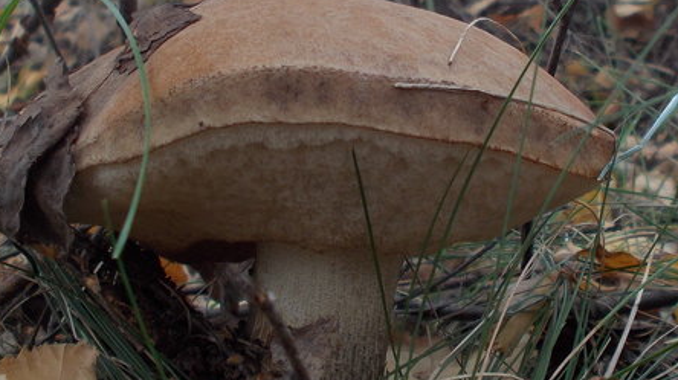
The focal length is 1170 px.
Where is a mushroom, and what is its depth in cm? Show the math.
Pixel: (327, 154)
Edge pixels: (74, 154), (611, 150)
Size in the image = sqrt((611 - 74)^2 + (154 - 150)^2) = 537 px
Actual size ≈ 9.8 cm
Depth = focal length * actual size / size in the image = 1170 * 9.8 / 537 = 21.4 cm
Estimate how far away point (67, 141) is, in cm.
21.6
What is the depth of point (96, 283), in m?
0.258
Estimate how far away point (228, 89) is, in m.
0.195
